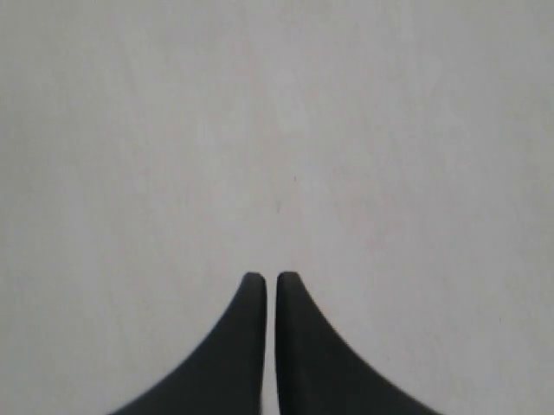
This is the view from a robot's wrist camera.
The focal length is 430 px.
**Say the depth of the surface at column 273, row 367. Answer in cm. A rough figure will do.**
11

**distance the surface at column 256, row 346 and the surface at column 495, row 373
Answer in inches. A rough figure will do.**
11

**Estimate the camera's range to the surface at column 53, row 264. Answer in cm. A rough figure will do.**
30

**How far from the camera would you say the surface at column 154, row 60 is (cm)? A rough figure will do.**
31

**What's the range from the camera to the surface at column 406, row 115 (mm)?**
316

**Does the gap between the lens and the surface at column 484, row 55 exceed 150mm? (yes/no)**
yes

